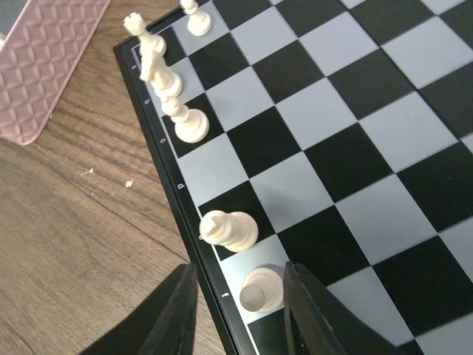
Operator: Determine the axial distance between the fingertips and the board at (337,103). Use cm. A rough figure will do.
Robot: 8cm.
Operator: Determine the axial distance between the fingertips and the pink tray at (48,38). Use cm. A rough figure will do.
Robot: 16cm.
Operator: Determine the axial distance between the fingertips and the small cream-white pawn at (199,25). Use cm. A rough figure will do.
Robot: 13cm.
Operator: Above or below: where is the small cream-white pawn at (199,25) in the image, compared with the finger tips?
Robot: Above.
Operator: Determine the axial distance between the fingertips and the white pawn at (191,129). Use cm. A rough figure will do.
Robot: 8cm.
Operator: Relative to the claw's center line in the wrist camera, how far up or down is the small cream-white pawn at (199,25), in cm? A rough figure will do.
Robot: 8cm up.
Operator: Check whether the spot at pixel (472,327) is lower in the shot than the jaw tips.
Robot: Yes.
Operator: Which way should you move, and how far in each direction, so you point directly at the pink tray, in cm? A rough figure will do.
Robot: 14cm to the left, then 7cm up.
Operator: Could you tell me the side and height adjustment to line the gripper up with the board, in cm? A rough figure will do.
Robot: 5cm to the right, then 4cm up.
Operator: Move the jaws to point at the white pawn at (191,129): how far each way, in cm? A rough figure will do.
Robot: 3cm to the left, then 3cm up.
